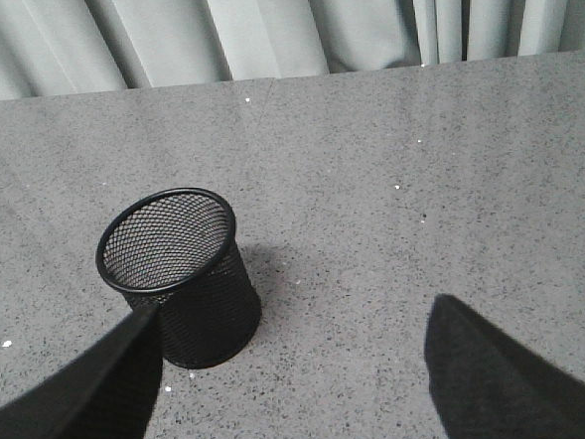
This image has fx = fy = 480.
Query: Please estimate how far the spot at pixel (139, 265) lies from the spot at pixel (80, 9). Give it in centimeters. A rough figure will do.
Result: ~43 cm
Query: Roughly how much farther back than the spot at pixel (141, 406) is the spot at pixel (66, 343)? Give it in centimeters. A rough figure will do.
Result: I'd say 29 cm.
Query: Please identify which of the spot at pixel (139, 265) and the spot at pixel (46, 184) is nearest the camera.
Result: The spot at pixel (139, 265) is in front.
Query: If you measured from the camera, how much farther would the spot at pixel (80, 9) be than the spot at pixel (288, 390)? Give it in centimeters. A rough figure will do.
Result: Roughly 29 cm farther from the camera.
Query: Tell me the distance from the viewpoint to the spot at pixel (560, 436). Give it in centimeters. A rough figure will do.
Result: 6 cm.
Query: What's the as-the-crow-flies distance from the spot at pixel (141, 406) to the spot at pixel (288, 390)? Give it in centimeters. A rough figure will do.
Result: Roughly 24 cm.
